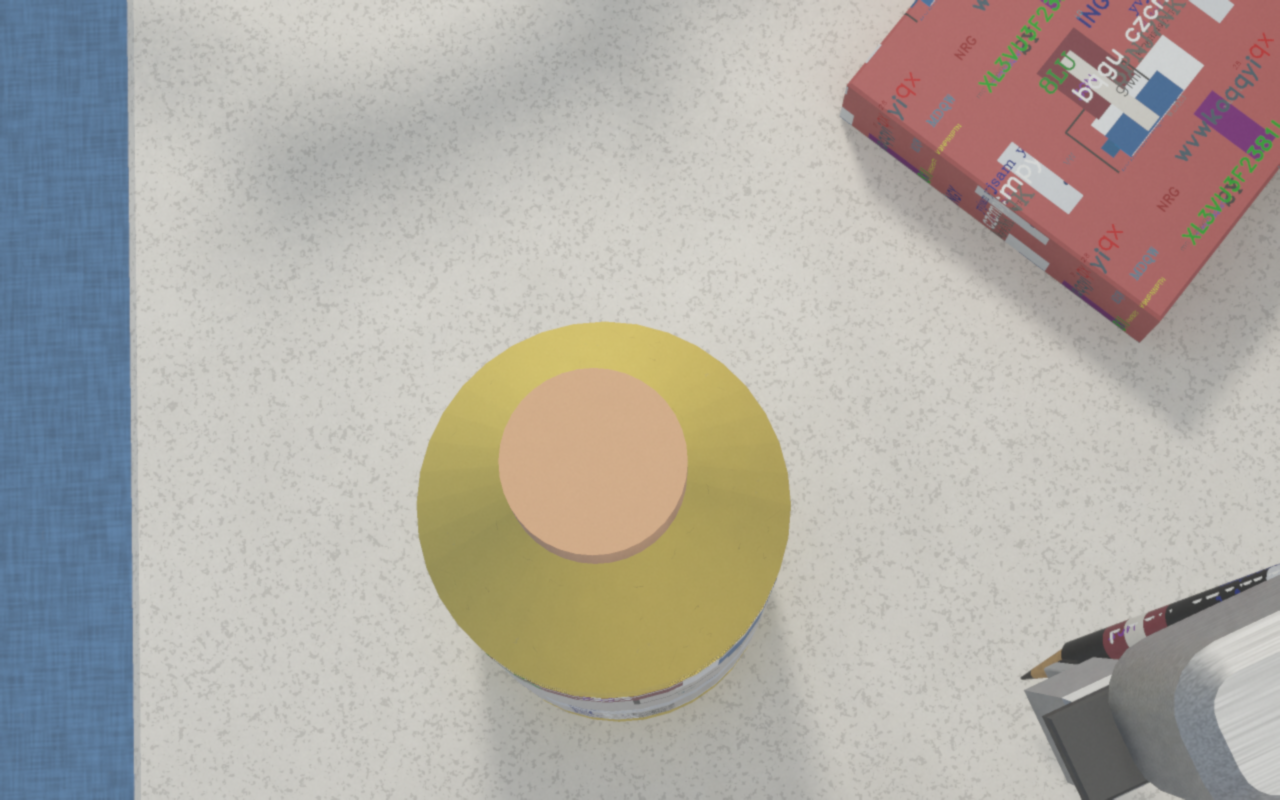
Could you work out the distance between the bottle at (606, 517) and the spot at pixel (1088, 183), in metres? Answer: 0.206
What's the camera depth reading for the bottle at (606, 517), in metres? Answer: 0.377
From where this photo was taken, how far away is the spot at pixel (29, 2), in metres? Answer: 1.428
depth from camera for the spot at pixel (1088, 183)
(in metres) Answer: 0.540
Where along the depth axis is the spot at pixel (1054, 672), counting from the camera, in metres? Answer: 0.443
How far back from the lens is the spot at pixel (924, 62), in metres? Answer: 0.545
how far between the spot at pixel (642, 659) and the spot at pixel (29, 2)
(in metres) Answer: 1.109
